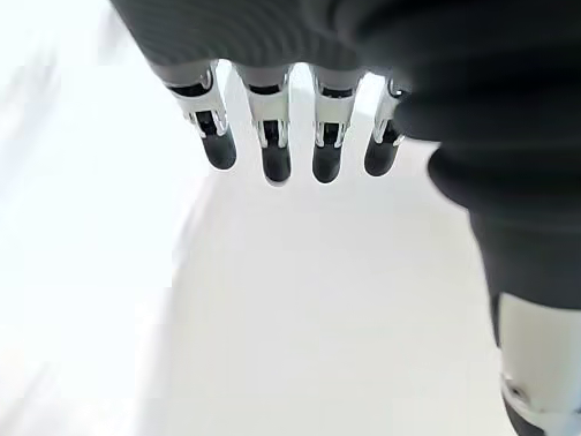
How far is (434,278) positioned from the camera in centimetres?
67.7

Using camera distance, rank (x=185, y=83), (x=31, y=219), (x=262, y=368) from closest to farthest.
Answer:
(x=185, y=83) < (x=31, y=219) < (x=262, y=368)

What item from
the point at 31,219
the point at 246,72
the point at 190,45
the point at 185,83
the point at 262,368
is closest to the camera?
the point at 190,45

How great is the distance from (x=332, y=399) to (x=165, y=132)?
1.715 ft

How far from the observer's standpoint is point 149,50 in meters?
0.09

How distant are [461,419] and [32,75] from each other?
28.88 inches

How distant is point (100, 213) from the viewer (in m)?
0.52

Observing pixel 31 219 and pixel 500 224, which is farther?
pixel 31 219

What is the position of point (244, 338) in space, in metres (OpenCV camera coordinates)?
(-0.074, 0.198, 0.586)

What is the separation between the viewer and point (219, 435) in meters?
0.49

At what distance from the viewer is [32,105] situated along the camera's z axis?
46.1 cm

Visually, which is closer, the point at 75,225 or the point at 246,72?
the point at 246,72

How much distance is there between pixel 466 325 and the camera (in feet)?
2.03

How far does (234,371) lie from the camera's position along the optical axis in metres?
0.55

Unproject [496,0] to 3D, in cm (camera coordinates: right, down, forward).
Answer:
(2.6, -2.7, 4.5)

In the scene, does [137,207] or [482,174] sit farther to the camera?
[137,207]

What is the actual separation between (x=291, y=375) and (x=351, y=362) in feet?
0.33

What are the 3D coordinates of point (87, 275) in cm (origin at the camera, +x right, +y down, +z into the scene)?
(-24.8, 7.2, 46.9)

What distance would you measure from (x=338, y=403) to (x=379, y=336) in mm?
135

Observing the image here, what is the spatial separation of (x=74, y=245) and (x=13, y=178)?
0.303 feet

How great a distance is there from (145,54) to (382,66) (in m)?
0.06

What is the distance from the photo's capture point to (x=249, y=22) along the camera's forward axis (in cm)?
7.2

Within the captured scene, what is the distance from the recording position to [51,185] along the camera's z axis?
1.541ft
